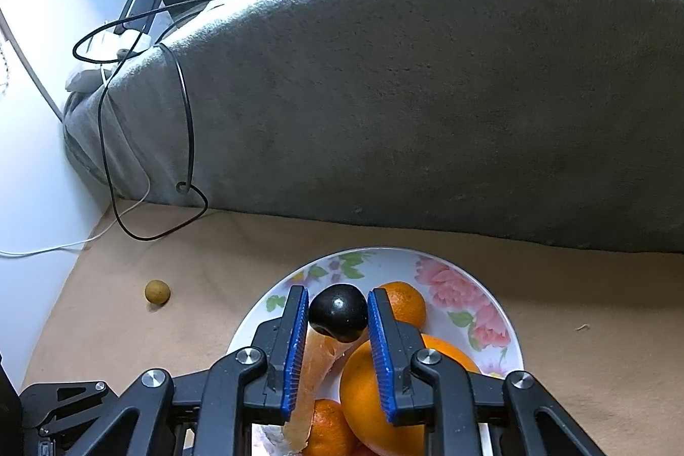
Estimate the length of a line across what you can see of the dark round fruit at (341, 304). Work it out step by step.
Actual size ≈ 2.2 cm
Edge pixels: (329, 336), (350, 284)
Apparent size = sqrt((350 - 329)^2 + (336 - 284)^2) = 56 px
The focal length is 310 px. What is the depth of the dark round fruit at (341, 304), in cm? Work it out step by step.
Distance = focal length * actual size / apparent size = 310 * 2.2 / 56 = 12.2 cm
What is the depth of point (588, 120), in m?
0.109
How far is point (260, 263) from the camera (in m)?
0.270
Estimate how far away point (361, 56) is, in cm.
14.0
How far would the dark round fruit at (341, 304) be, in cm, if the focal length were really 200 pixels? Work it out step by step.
Distance = focal length * actual size / apparent size = 200 * 2.2 / 56 = 7.9 cm
